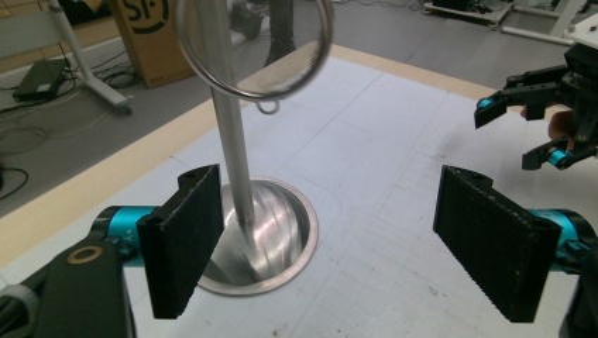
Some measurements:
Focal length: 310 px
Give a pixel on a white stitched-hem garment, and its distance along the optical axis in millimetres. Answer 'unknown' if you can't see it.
unknown

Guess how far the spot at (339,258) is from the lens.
300 millimeters

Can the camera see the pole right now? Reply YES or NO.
YES

